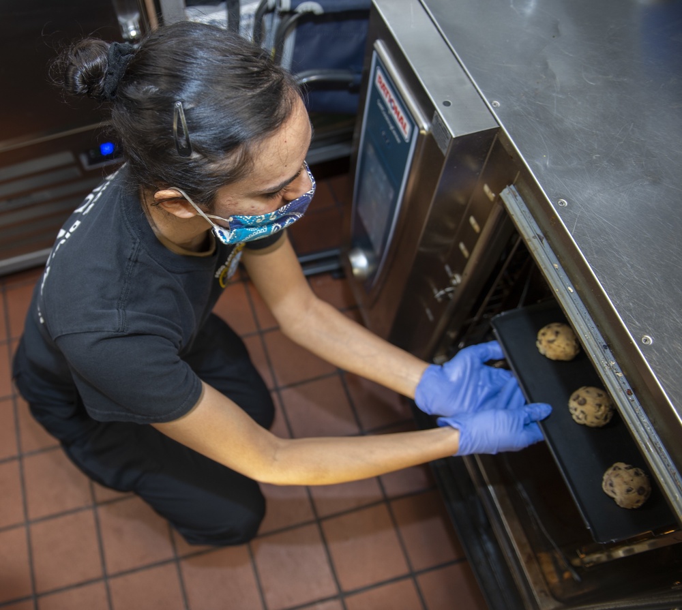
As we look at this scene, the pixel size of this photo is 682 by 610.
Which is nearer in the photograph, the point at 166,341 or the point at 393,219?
the point at 166,341

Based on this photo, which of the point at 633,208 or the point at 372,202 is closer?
the point at 633,208

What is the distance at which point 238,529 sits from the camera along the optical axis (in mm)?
1633

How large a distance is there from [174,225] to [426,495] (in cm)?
120

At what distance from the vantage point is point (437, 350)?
1.56 meters

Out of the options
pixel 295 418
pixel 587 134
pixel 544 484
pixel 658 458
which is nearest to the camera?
pixel 658 458

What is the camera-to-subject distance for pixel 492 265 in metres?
1.21

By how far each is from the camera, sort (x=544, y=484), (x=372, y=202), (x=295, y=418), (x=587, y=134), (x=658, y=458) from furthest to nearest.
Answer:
(x=295, y=418) > (x=372, y=202) > (x=544, y=484) > (x=587, y=134) > (x=658, y=458)

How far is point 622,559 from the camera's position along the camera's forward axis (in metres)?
1.19

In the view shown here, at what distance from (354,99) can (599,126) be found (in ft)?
2.81

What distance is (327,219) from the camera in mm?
2305

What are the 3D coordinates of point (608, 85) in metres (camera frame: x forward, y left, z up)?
(1.03, -0.45, 0.37)

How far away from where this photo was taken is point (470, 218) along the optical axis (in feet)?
3.87

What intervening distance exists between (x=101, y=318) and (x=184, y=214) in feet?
0.71

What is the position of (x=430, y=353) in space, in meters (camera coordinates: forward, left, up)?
(1.57, -0.23, -0.12)

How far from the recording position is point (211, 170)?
875mm

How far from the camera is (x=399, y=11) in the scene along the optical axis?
1.17 m

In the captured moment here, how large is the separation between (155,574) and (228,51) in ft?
4.78

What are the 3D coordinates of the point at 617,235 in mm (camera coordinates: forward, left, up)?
(872, -391, 98)

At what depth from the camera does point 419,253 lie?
4.38ft

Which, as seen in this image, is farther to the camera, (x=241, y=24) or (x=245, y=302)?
(x=245, y=302)

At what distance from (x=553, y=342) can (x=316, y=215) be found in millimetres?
1314

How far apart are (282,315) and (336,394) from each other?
1.90ft
